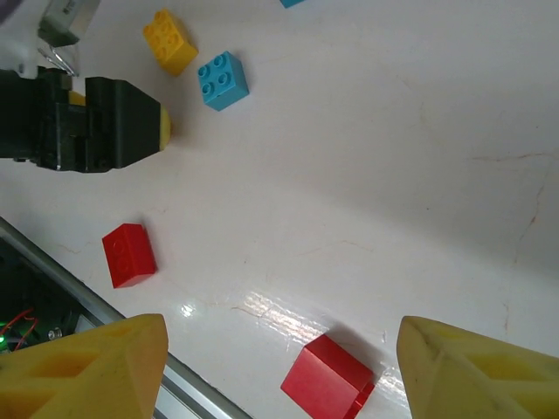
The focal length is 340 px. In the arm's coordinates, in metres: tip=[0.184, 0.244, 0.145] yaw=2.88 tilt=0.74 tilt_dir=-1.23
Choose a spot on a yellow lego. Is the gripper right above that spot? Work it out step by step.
Yellow lego: at (166, 37)
Spot straight below the gripper: (381, 288)
Gap right in the image ~ -0.170 m
Gap up in the image ~ 0.205 m
Image right, in the arm's axes = (cos(yaw), sin(yaw)) = (cos(2.88), sin(2.88)) = (-0.966, 0.259)
Image up, in the arm's axes = (-sin(yaw), cos(yaw)) = (-0.259, -0.966)
Move = gap right * image right + gap up * image up = -0.170 * (-0.966, 0.259) + 0.205 * (-0.259, -0.966) = (0.111, -0.242) m
Target = tip + move = (0.184, 0.244) + (0.111, -0.242) = (0.295, 0.002) m
Distance to move = sqrt(0.111**2 + (-0.242)**2) = 0.266 m
Lined up (within 0.02 m)? 0.266 >= 0.02, so no
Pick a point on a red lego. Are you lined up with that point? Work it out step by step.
Red lego: at (127, 246)
Spot straight below the gripper: (381, 288)
Gap right in the image ~ -0.204 m
Gap up in the image ~ 0.024 m
Image right, in the arm's axes = (cos(yaw), sin(yaw)) = (cos(2.88), sin(2.88)) = (-0.966, 0.259)
Image up, in the arm's axes = (-sin(yaw), cos(yaw)) = (-0.259, -0.966)
Move = gap right * image right + gap up * image up = -0.204 * (-0.966, 0.259) + 0.024 * (-0.259, -0.966) = (0.191, -0.076) m
Target = tip + move = (0.184, 0.244) + (0.191, -0.076) = (0.375, 0.168) m
Distance to move = sqrt(0.191**2 + (-0.076)**2) = 0.206 m
Lined up (within 0.02 m)? 0.206 >= 0.02, so no
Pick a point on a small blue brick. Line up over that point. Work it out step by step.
Small blue brick: at (222, 78)
Spot straight below the gripper: (381, 288)
Gap right in the image ~ -0.109 m
Gap up in the image ~ 0.152 m
Image right, in the arm's axes = (cos(yaw), sin(yaw)) = (cos(2.88), sin(2.88)) = (-0.966, 0.259)
Image up, in the arm's axes = (-sin(yaw), cos(yaw)) = (-0.259, -0.966)
Move = gap right * image right + gap up * image up = -0.109 * (-0.966, 0.259) + 0.152 * (-0.259, -0.966) = (0.066, -0.175) m
Target = tip + move = (0.184, 0.244) + (0.066, -0.175) = (0.250, 0.069) m
Distance to move = sqrt(0.066**2 + (-0.175)**2) = 0.187 m
Already lined up (within 0.02 m)? 0.187 >= 0.02, so no
